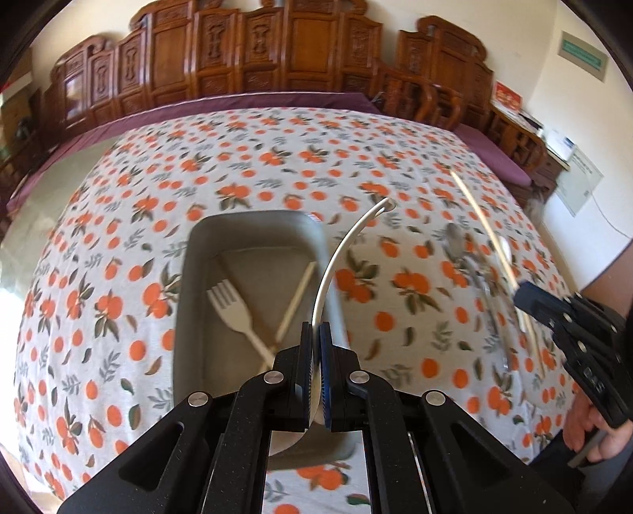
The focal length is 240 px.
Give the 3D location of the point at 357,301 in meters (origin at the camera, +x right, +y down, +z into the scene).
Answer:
(0.042, 0.032, 0.239)

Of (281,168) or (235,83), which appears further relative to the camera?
(235,83)

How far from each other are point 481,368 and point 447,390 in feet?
0.181

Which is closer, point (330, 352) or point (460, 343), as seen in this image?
point (330, 352)

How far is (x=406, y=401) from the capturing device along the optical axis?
0.229 feet

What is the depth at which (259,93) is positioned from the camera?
2.916 feet

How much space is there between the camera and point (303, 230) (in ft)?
0.781

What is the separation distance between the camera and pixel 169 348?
0.616 feet

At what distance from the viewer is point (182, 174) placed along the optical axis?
32.8cm

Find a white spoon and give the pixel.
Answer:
(324, 286)

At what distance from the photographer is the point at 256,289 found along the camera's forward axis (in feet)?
0.759

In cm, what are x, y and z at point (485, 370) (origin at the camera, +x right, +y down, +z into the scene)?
(18.8, 11.3, 20.5)

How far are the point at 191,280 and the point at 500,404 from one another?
344 mm

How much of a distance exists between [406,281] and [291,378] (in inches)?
8.31

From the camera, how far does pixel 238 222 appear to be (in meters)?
0.224

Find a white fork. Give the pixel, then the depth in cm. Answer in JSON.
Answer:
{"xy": [234, 312], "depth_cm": 20.5}

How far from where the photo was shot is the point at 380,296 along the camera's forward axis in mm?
245

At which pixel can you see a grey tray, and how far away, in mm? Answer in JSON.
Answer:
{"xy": [190, 277], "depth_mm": 188}

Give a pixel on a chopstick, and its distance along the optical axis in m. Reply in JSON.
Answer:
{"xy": [297, 301], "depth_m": 0.228}

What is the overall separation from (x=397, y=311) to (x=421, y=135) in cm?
52.8
